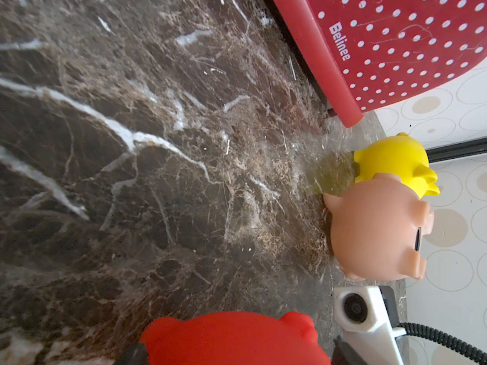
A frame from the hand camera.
### Would a gripper starting at the right edge of the image have less or more risk of hitting the peach piggy bank seen at <381, 223> than one at the left edge?
Options: less | more
more

### With pixel columns counted from the left edge, is the centre column minus the peach piggy bank seen at <381, 223>'s column positive or negative?
Options: positive | negative
negative

### Would the peach piggy bank seen at <381, 223> need a longer hook than the yellow piggy bank seen at <396, 155> to pull it in to the camera?
Options: no | yes
no

